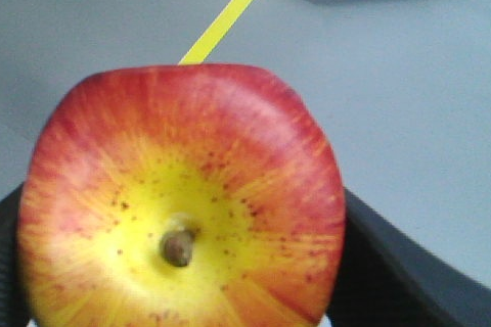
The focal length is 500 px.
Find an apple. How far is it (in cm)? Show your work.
Pixel: (181, 227)
Endpoints: (19, 209), (344, 209)
Size in pixels = 344 − 19 = 325 px
True size ≈ 6.4 cm
Distance = focal length × true size ÷ size in pixels = 500 × 6.4 ÷ 325 = 9.8 cm
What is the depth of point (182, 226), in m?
0.103
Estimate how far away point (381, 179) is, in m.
1.162
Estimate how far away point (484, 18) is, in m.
1.378
